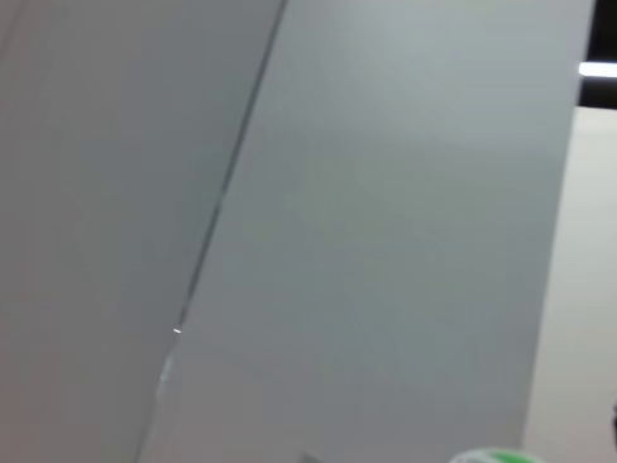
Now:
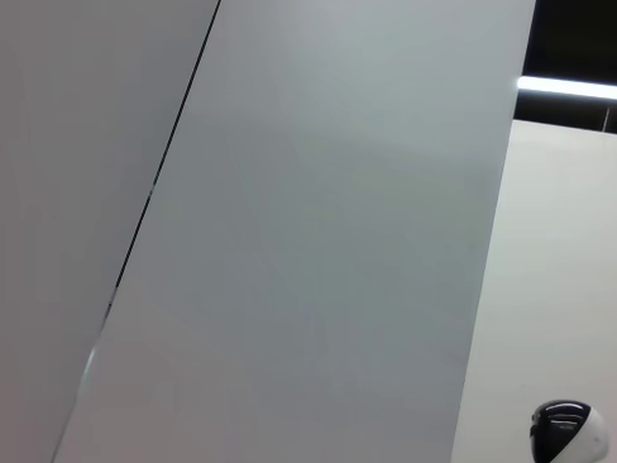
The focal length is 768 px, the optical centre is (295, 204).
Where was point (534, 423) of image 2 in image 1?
[616, 414]
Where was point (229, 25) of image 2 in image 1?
[288, 38]
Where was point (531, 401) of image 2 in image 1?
[614, 394]
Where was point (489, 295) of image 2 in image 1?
[566, 288]
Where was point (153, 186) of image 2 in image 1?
[221, 196]
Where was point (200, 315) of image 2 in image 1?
[273, 316]
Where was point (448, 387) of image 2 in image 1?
[517, 379]
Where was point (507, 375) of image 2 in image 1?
[588, 368]
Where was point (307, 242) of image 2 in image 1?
[372, 242]
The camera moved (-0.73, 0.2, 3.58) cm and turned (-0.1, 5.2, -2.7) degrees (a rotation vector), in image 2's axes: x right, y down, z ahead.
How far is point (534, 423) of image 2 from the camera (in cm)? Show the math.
Match in image 1: (616, 414)
Lens distortion: small
With the camera's turn undone = (616, 414) rotated by (0.1, -5.2, 2.7) degrees = (527, 419)
Parallax in x = 527 - 534 = -7 px, too small to triangulate
Depth by eye ≈ 200.2 cm
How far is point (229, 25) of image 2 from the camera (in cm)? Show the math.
Match in image 1: (288, 38)
Lens distortion: small
With the camera's turn undone = (288, 38) rotated by (0.1, -5.2, 2.7) degrees = (226, 34)
Parallax in y = 34 - 25 = 9 px, too small to triangulate
Depth by eye ≈ 102.9 cm
